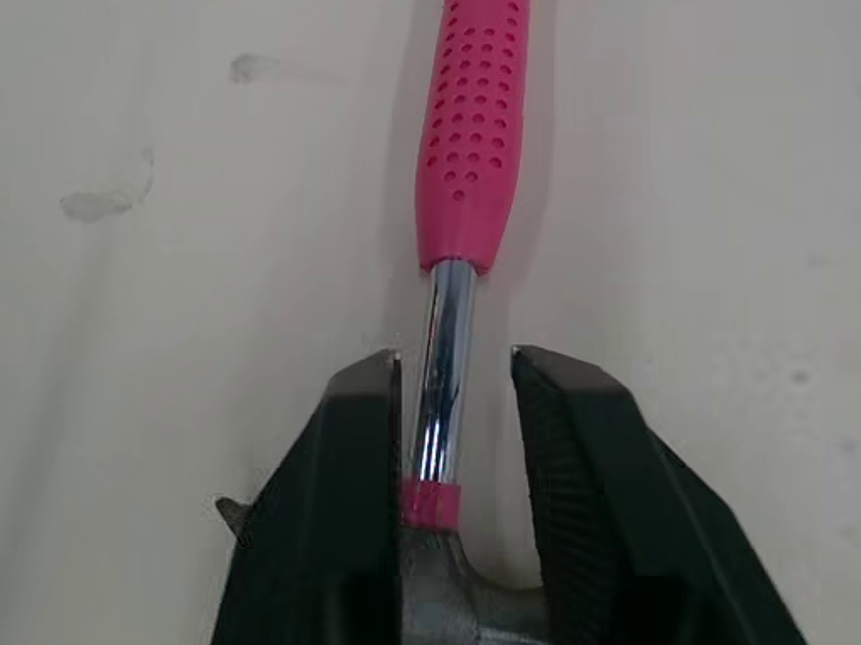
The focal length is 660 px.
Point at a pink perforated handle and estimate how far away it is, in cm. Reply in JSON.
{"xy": [473, 135], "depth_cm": 13.4}
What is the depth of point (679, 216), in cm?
13.6
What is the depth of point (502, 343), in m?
0.132
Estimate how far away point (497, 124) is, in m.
0.136
